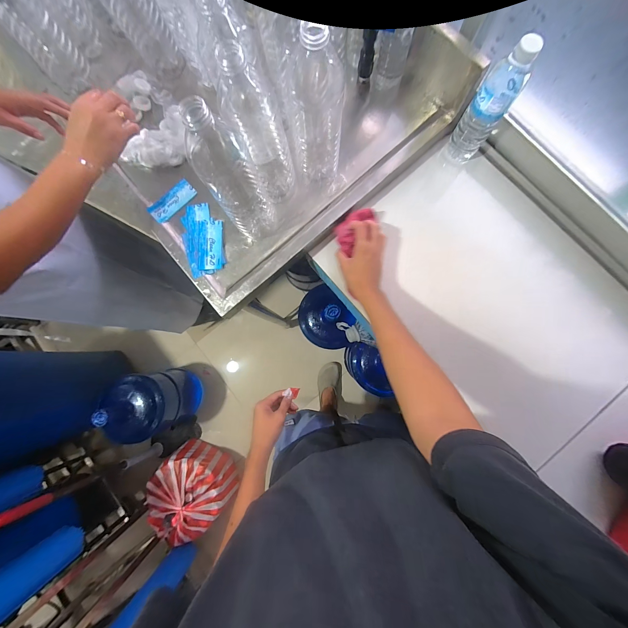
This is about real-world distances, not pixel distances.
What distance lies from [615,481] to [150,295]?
130.7cm

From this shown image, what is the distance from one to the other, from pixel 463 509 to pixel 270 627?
0.174 meters

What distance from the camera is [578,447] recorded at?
50.3cm

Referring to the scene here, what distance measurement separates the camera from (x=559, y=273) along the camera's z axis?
23.22 inches

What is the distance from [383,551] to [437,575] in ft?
0.164

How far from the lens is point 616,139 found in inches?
16.90

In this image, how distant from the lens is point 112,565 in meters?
1.323

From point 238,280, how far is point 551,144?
0.632 meters

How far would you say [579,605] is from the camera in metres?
0.151

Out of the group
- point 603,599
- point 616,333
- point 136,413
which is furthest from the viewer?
point 136,413

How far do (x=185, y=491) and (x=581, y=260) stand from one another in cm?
148.7

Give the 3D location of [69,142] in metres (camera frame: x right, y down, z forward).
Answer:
(-0.384, -0.269, 0.422)

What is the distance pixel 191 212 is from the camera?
0.551m

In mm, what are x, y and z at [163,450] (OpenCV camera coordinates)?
(-720, 649, 1284)

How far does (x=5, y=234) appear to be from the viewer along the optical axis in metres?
0.385

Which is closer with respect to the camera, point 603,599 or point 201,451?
point 603,599

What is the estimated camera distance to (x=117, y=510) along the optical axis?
120.3 cm

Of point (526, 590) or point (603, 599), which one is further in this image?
point (526, 590)

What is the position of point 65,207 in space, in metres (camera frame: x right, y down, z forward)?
(-0.405, -0.173, 0.439)

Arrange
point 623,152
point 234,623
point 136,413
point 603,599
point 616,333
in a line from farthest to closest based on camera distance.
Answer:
point 136,413 > point 616,333 > point 623,152 > point 234,623 > point 603,599

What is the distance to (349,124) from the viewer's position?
0.662 meters

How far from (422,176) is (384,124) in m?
0.153

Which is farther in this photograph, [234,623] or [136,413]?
[136,413]
